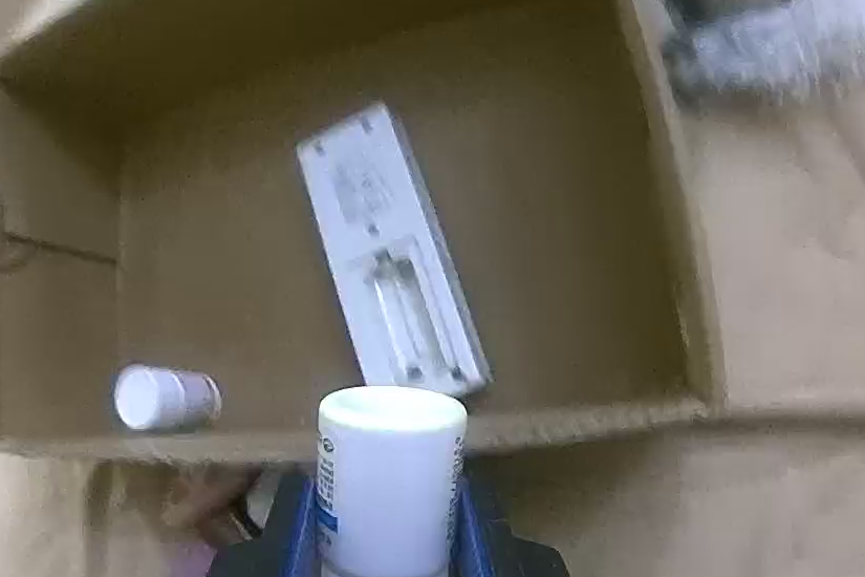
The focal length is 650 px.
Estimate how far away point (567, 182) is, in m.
0.242
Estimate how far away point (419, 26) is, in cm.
27.3
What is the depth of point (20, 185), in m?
0.274
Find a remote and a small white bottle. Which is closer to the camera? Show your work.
Remote: pixel (391, 264), depth ~ 24.8 cm
Small white bottle: pixel (388, 511), depth ~ 10.6 cm
Depths: 10.6 < 24.8
Closer to the camera: small white bottle
